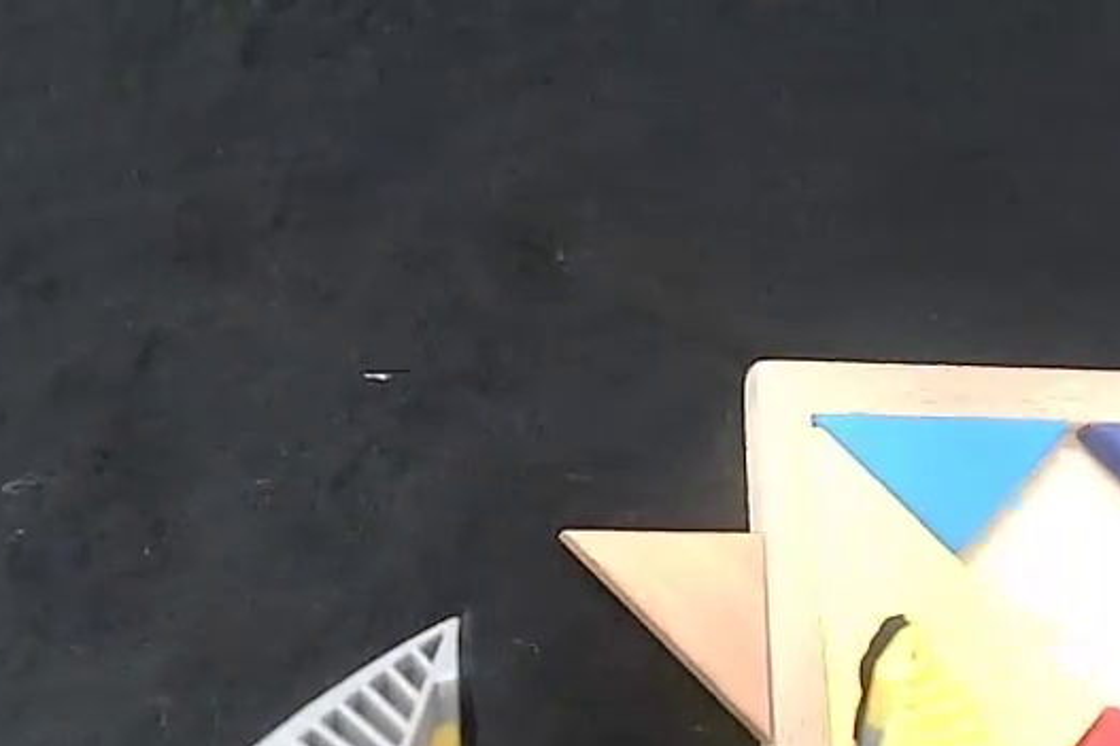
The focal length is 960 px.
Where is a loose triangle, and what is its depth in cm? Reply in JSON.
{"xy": [698, 604], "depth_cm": 16.6}
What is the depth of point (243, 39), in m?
0.182
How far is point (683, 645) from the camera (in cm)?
16.4
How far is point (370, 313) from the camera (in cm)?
17.5
